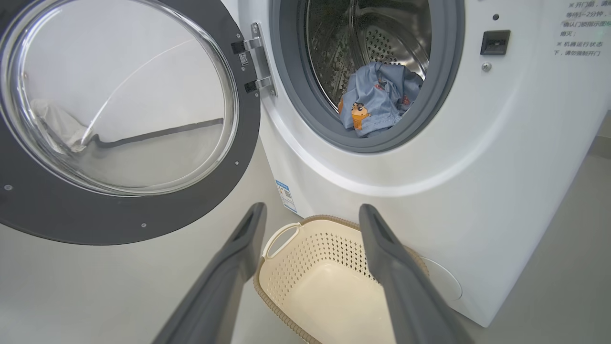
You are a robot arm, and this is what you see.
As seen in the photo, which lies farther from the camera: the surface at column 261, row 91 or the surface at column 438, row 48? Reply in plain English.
Comparing the surface at column 438, row 48 and the surface at column 261, row 91, the more distant object is the surface at column 261, row 91.

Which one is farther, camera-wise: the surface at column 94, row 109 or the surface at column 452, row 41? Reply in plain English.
Measured from the camera, the farther of the surface at column 94, row 109 and the surface at column 452, row 41 is the surface at column 94, row 109.

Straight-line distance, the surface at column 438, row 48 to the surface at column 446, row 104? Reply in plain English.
The surface at column 438, row 48 and the surface at column 446, row 104 sit about 6.4cm from each other.

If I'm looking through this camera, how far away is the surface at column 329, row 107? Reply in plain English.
The range from the camera to the surface at column 329, row 107 is 49.0cm.

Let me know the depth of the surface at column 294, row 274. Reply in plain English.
From the lens, the surface at column 294, row 274 is about 52.4cm away.

